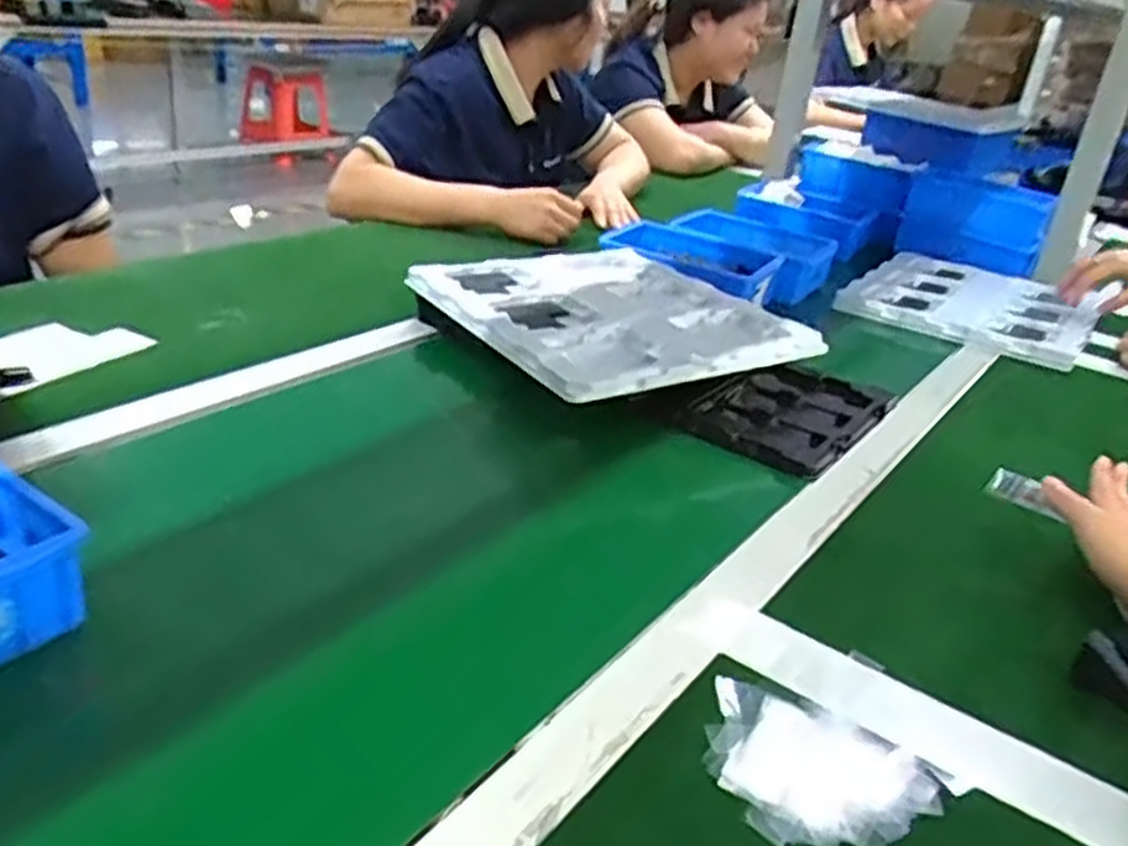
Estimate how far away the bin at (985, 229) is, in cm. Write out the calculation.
Opposite edges: (904, 207), (1045, 238)
True size ≈ 21.7 cm
Apparent size = √((1045 − 904)² + (238 − 207)²) = 144 px
Focal length ≈ 920 px
Depth = focal length × true size / apparent size = 920 × 21.7 / 144 = 138.6 cm
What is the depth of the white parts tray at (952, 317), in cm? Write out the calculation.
Opposite edges: (849, 283), (1085, 345)
True size ≈ 32.0 cm
Apparent size = √((1085 − 849)² + (345 − 283)²) = 244 px
Depth = focal length × true size / apparent size = 920 × 32.0 / 244 = 120.7 cm
